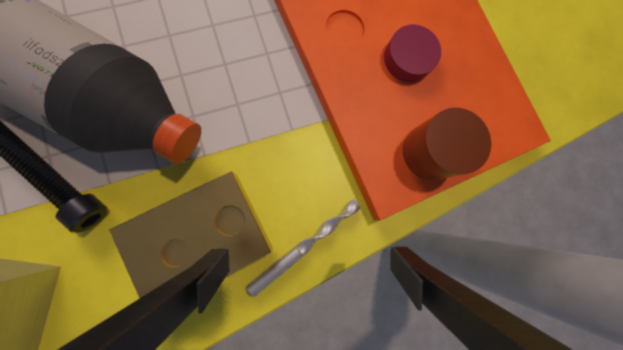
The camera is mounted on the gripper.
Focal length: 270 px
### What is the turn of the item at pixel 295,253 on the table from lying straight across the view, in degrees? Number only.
38

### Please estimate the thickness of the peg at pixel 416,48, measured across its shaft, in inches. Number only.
1.6

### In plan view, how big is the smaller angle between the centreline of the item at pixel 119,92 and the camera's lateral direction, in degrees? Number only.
29

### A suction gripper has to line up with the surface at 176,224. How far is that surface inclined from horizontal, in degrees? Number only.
0

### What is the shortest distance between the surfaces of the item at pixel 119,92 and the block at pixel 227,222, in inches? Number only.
0.8

